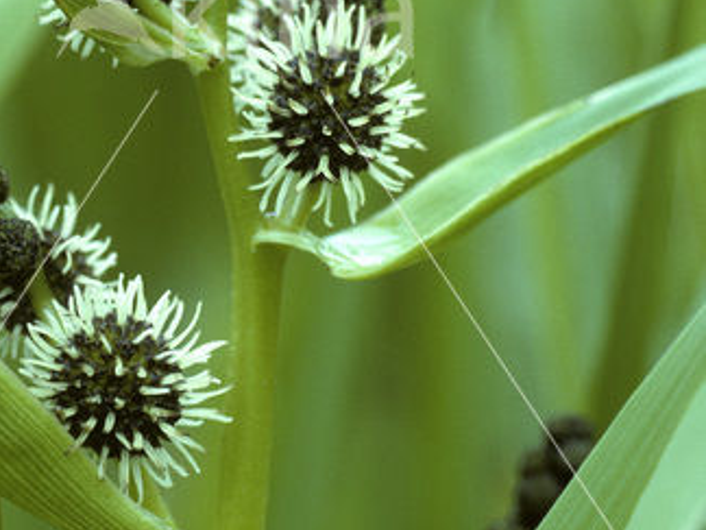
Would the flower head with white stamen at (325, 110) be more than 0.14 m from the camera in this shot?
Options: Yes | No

Yes

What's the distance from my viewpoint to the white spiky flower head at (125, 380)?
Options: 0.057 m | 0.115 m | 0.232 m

0.232 m

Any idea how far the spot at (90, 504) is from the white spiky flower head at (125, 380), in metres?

0.012 m

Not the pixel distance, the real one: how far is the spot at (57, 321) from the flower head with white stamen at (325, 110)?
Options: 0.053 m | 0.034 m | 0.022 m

0.034 m

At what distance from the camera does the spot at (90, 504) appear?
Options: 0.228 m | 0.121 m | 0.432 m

0.228 m

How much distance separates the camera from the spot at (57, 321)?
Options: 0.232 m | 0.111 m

0.232 m

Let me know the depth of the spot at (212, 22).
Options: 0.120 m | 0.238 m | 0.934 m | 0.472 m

0.238 m

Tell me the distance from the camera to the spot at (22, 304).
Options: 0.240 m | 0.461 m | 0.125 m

0.240 m

